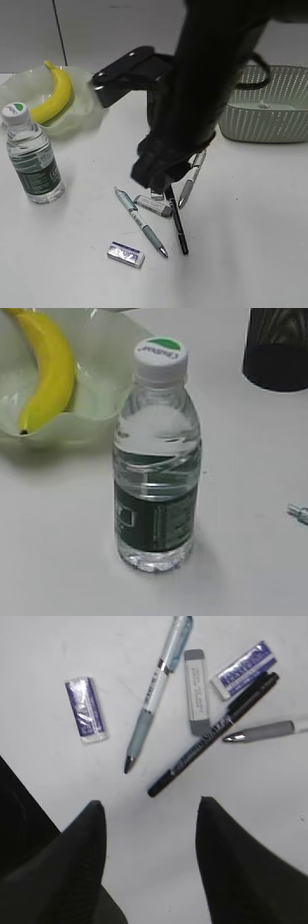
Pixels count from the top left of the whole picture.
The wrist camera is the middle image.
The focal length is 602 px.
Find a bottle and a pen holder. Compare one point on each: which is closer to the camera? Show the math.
Bottle: pixel (156, 465), depth ≈ 37.6 cm
Pen holder: pixel (293, 320), depth ≈ 55.3 cm
Depths: 37.6 < 55.3
Closer to the camera: bottle
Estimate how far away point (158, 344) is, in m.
0.353
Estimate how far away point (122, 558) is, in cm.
46.2
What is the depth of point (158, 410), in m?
0.359
